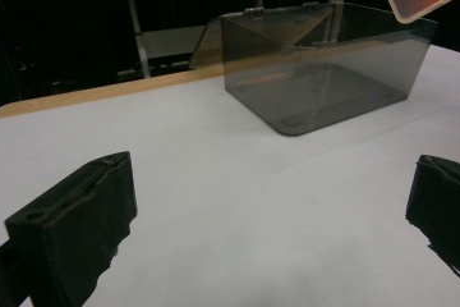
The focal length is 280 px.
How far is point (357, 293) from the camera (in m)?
0.173
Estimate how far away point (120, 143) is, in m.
0.300
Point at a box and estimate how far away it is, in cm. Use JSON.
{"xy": [320, 82], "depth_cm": 28.2}
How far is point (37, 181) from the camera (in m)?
0.252
